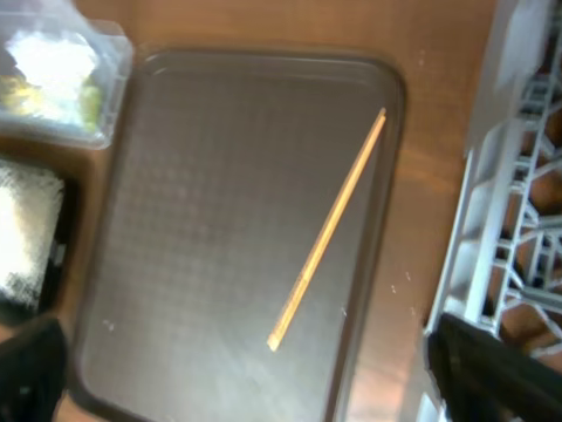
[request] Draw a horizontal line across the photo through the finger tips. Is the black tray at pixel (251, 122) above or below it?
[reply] Above.
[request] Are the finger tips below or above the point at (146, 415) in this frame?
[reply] Above.
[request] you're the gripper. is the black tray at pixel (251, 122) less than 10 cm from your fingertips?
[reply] No.
